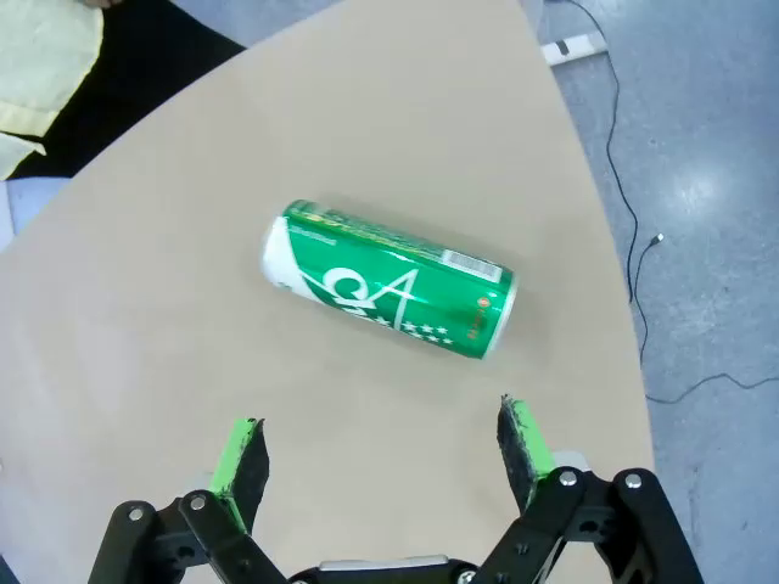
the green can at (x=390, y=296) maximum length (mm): 130
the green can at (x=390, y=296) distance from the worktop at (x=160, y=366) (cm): 22.9
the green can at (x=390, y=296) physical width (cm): 4.7
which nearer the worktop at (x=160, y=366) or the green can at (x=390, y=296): green can
